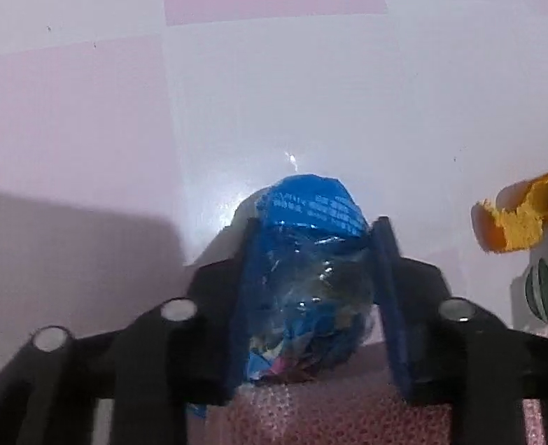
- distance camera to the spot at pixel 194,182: 13.9 centimeters
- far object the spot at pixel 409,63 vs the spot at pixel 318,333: the spot at pixel 409,63
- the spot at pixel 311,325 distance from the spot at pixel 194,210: 5.2 centimeters
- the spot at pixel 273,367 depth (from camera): 12.1 centimeters
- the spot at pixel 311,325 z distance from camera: 11.8 centimeters
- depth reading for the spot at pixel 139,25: 13.7 centimeters
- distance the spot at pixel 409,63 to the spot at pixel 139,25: 11.0 centimeters
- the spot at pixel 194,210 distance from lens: 13.8 centimeters
